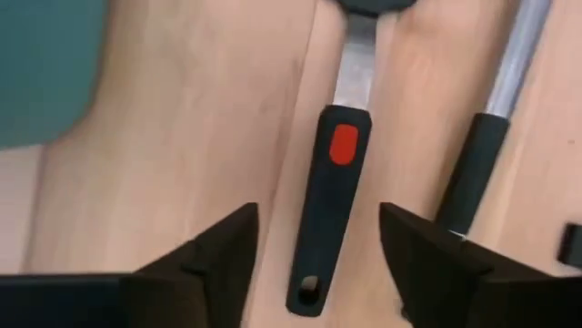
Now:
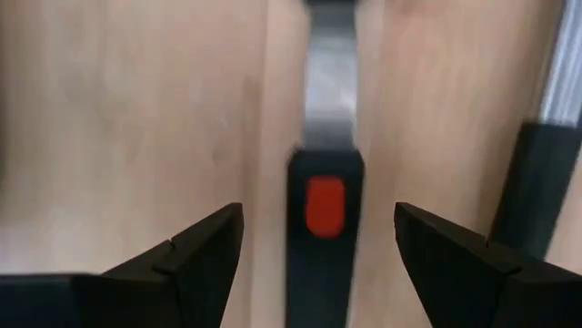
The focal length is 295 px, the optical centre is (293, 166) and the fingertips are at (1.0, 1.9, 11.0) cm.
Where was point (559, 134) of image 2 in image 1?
[496, 122]
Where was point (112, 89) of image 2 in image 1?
[192, 51]
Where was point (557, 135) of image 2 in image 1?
[494, 122]
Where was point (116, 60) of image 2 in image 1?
[200, 31]
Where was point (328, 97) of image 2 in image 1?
[351, 80]
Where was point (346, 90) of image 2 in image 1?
[364, 77]
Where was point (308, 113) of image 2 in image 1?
[339, 86]
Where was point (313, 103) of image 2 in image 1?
[340, 82]
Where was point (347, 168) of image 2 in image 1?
[360, 125]
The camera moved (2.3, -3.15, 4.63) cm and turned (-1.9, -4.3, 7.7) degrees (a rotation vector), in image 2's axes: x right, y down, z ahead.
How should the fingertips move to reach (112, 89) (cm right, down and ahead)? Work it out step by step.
In image 1: (192, 51)
Lens distortion: small
With the camera's turn undone = (192, 51) rotated by (1.9, 4.3, -7.7) degrees = (200, 56)
Disparity in x = 200 - 112 = 88 px
Pixels from centre = 200 - 293 = -93 px
Depth = (focal length * move right - pixels from centre * move ahead) / disparity = (295 * 2.3 - (-93) * 4.63) / 88 = (678.5 - (-430.59)) / 88 = 1109.09 / 88 = 12.6 cm
Right of the camera = (x - centre x) * depth / focal length = (112 - 293) * 12.6 / 295 = -7.7 cm
Down from the camera = (y - centre y) * depth / focal length = (89 - 166) * 12.6 / 295 = -3.3 cm
Offset = (right, down, depth) - fingertips = (-7.7, -3.3, 12.6) - (1.0, 1.9, 11.0) = (-8.7, -5.2, 1.6) cm
Between the fingers? no
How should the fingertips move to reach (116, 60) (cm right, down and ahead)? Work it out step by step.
In image 1: (200, 31)
Lens distortion: small
With the camera's turn undone = (200, 31) rotated by (1.9, 4.3, -7.7) degrees = (205, 34)
Disparity in x = 205 - 116 = 89 px
Pixels from centre = 205 - 293 = -88 px
Depth = (focal length * move right - pixels from centre * move ahead) / disparity = (295 * 2.3 - (-88) * 4.63) / 89 = (678.5 - (-407.44)) / 89 = 1085.94 / 89 = 12.2 cm
Right of the camera = (x - centre x) * depth / focal length = (116 - 293) * 12.2 / 295 = -7.3 cm
Down from the camera = (y - centre y) * depth / focal length = (60 - 166) * 12.2 / 295 = -4.4 cm
Offset = (right, down, depth) - fingertips = (-7.3, -4.4, 12.2) - (1.0, 1.9, 11.0) = (-8.3, -6.3, 1.2) cm
Between the fingers? no
